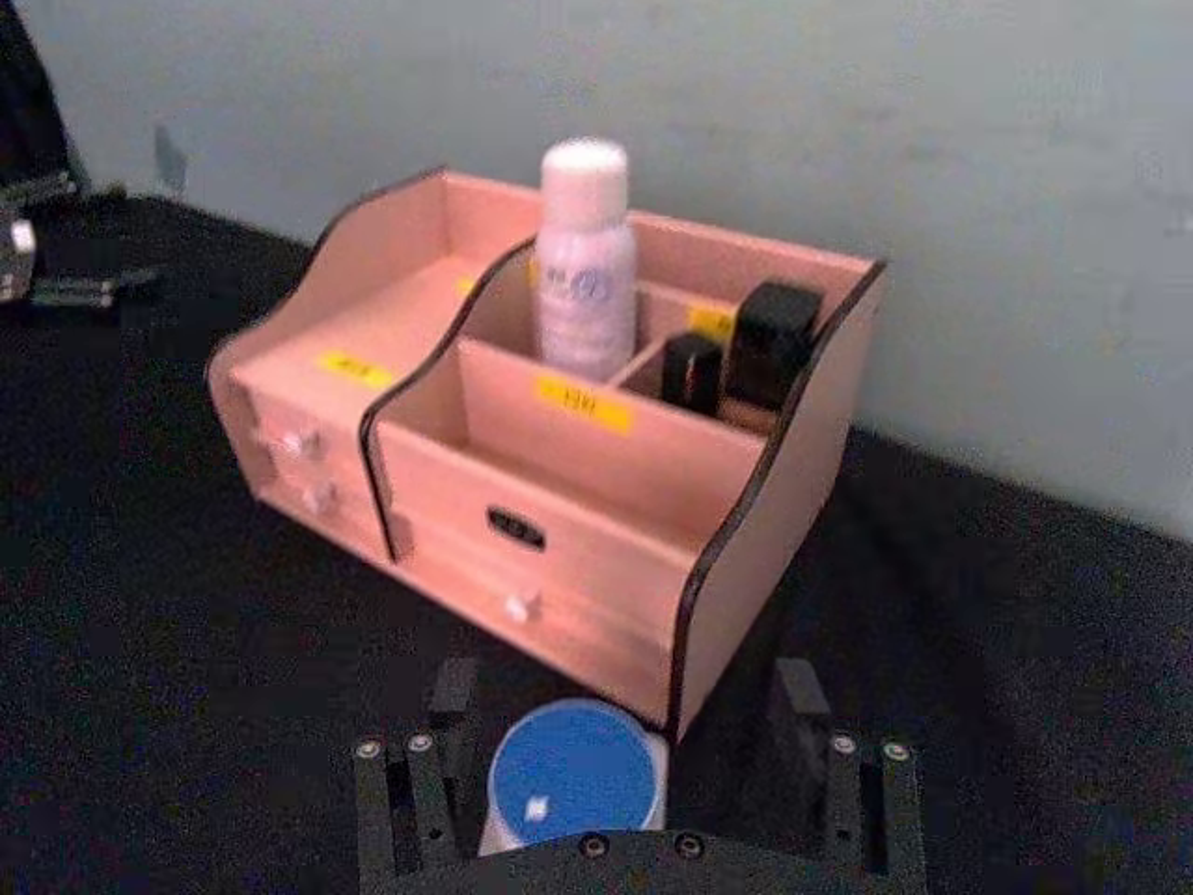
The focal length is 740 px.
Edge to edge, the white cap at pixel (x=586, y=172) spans 0.034 m.
